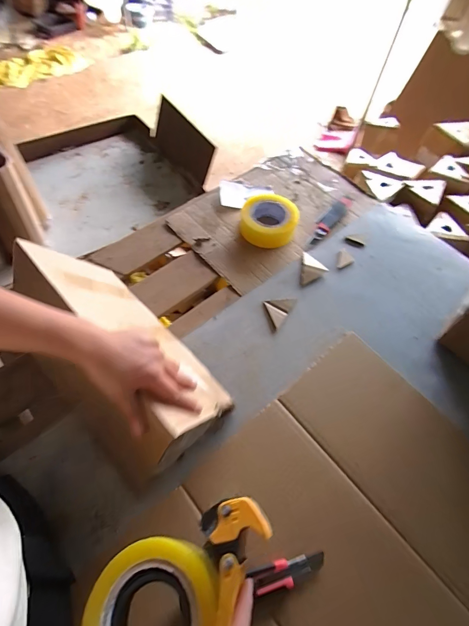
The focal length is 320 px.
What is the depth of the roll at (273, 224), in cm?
73.4
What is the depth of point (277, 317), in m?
0.63
